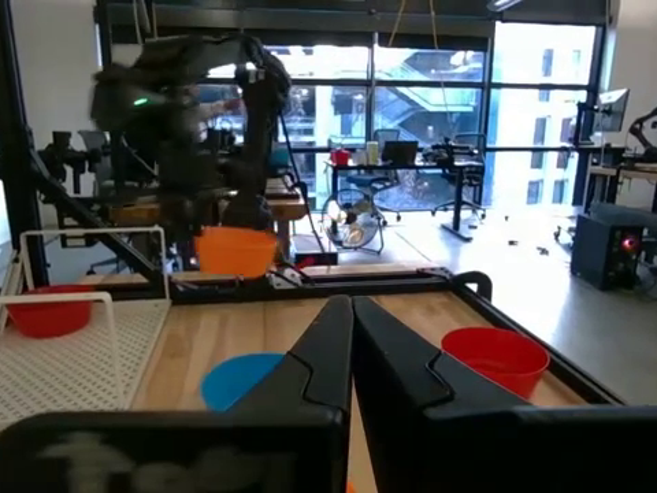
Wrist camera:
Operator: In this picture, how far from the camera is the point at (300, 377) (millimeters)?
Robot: approximately 67 millimeters
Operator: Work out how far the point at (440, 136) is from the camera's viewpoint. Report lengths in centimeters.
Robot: approximately 504.3 centimeters
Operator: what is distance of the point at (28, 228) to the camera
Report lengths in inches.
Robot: approximately 27.1 inches
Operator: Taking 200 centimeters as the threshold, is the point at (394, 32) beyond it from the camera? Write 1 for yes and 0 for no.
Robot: 1
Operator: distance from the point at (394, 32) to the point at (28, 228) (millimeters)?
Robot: approximately 4783 millimeters
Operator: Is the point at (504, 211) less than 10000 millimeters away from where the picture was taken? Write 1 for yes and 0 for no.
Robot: 1
